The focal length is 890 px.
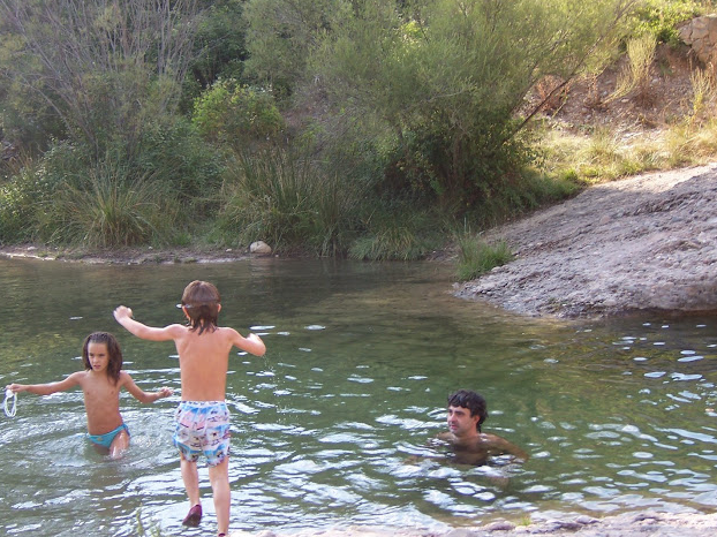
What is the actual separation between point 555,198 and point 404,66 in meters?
4.25

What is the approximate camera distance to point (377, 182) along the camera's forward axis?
18345 mm

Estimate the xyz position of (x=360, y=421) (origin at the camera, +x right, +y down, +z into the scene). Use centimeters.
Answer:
(1, 118, 692)

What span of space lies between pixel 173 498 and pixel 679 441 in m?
3.41

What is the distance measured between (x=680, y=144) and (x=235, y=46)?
581 inches

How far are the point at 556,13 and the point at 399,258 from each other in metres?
5.43

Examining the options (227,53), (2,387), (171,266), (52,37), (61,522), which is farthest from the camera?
(227,53)

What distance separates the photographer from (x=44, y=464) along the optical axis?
622 centimetres

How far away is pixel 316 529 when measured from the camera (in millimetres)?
4926

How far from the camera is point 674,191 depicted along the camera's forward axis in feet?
45.6

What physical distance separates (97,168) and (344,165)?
6217 mm

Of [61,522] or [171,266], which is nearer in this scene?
[61,522]

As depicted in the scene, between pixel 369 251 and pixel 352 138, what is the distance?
2870 millimetres

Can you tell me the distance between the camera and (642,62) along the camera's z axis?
21.6m

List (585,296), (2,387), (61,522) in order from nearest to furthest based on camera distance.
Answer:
(61,522), (2,387), (585,296)

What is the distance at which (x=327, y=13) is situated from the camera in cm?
1762

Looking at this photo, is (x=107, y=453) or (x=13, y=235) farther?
(x=13, y=235)

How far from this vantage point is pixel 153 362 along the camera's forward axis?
9013mm

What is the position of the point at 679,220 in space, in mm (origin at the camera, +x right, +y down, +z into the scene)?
(4430, -660, 12366)

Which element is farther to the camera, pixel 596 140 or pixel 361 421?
pixel 596 140

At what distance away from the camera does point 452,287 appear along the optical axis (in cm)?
1284

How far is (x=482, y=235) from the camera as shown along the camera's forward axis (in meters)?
16.7

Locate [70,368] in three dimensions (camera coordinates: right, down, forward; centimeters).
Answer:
(-282, 98, 877)
